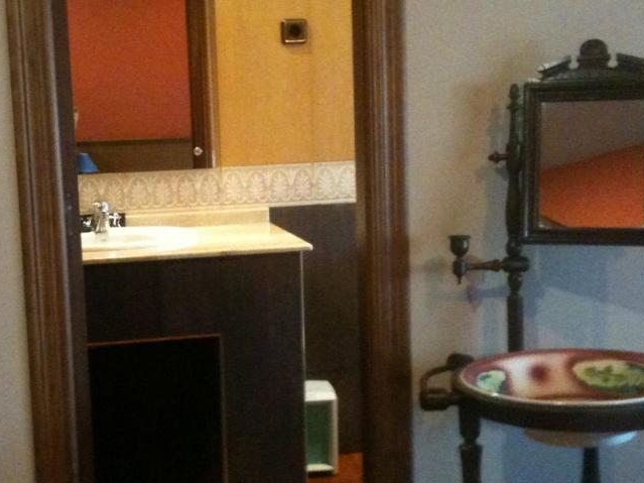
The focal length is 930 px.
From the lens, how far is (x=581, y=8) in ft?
6.94

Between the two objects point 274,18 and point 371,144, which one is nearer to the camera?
point 371,144

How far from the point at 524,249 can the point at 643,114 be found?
38cm

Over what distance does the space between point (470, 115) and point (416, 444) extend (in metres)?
0.75

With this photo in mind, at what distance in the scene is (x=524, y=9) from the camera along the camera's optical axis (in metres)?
2.09

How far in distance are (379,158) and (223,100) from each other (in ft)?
4.90

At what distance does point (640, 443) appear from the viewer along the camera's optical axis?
7.39ft

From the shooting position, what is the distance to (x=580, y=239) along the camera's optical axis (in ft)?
6.62

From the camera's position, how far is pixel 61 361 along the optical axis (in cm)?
191

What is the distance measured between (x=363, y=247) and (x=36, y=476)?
86 cm

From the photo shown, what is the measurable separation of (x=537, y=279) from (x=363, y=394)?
48 cm

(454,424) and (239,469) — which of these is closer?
(454,424)

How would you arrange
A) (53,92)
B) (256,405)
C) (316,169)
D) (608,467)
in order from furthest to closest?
(316,169) → (256,405) → (608,467) → (53,92)

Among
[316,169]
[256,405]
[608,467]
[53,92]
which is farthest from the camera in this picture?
[316,169]

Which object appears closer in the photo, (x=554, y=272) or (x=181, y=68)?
(x=554, y=272)

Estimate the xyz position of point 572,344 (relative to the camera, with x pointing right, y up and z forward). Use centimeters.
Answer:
(58, -24, 220)

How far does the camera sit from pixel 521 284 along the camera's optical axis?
2087 millimetres

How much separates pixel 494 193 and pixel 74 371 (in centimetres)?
100

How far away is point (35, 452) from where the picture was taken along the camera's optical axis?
192 cm

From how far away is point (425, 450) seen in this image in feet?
6.97

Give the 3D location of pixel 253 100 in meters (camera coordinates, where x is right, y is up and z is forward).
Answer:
(-0.25, 0.52, 3.42)

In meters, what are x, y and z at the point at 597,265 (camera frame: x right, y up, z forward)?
(0.63, -0.06, 2.19)

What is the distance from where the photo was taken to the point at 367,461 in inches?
83.7
